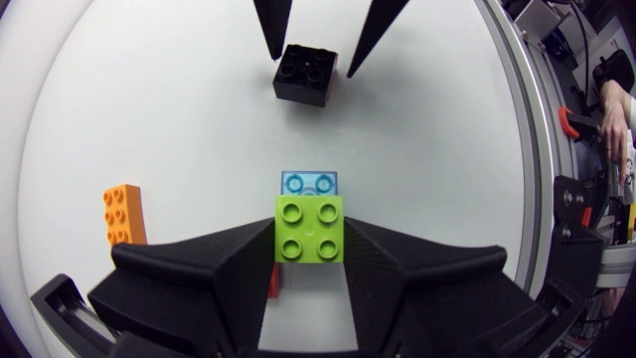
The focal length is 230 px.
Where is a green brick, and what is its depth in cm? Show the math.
Pixel: (309, 229)
Opposite edges: (309, 195), (309, 263)
Apparent size = 263 - 195 = 68 px
Real size ≈ 3.3 cm
Depth = focal length · real size / apparent size = 230 · 3.3 / 68 = 11.2 cm
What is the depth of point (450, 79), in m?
0.162
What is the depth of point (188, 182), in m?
0.150
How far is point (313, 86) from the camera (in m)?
0.120
